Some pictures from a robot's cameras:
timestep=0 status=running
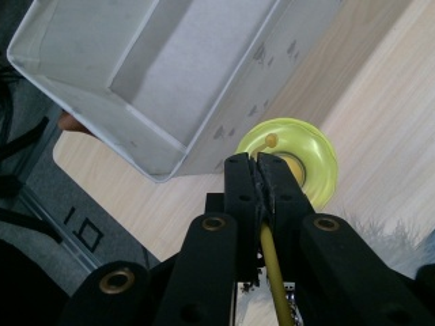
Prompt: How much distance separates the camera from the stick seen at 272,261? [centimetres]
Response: 7.9 cm.

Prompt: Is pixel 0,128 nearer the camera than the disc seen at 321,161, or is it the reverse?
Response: The disc seen at 321,161.

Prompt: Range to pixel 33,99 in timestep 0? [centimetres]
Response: 143.8 cm.

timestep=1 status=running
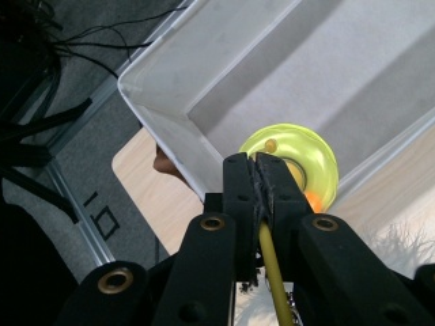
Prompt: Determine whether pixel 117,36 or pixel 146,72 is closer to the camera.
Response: Pixel 146,72.

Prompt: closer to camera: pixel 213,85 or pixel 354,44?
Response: Pixel 354,44.

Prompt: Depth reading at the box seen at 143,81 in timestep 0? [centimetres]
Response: 52.5 cm.

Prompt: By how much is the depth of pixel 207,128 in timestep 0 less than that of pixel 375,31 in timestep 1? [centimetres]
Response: 14.0 cm.

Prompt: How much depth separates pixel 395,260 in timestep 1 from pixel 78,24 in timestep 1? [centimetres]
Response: 106.3 cm.

